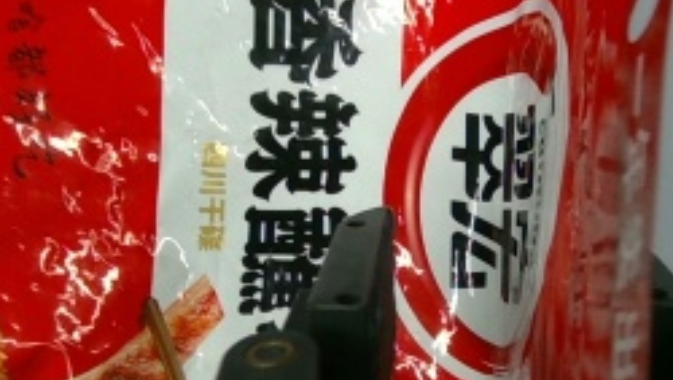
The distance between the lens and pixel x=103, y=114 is 15.3 centimetres.
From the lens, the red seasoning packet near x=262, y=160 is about 15.1 centimetres away.
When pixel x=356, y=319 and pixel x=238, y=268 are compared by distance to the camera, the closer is pixel x=356, y=319.
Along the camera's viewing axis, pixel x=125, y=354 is 14.2 centimetres out.
